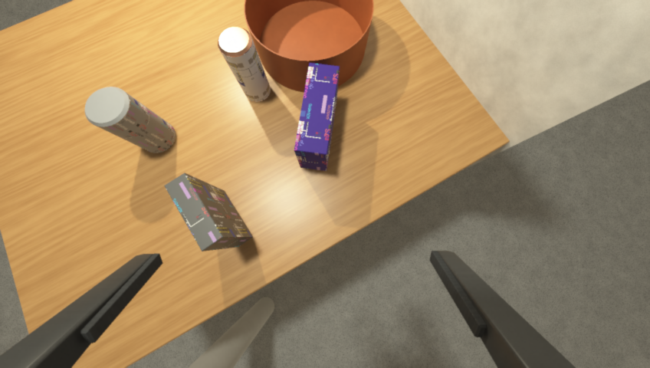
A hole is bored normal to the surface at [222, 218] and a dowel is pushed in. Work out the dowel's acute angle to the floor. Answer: 0°
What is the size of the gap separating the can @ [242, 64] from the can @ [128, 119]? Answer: 154 mm
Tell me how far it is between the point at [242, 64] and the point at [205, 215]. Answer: 242 mm
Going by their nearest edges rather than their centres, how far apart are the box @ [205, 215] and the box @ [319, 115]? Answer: 141 mm
